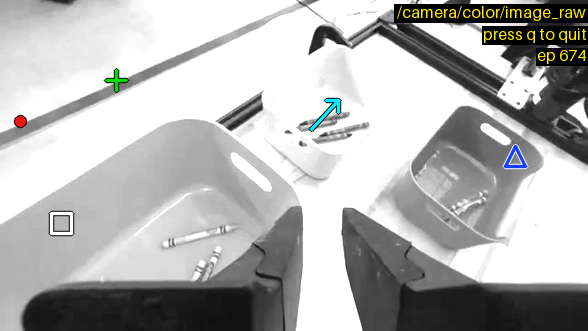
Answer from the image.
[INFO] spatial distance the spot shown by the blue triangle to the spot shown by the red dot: 187.8 cm
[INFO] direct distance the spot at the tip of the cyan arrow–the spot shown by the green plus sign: 152.1 cm
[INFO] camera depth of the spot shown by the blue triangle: 45.2 cm
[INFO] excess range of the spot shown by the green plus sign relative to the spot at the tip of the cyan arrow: 105.3 cm
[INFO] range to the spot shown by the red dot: 137.4 cm
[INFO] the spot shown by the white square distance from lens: 27.4 cm
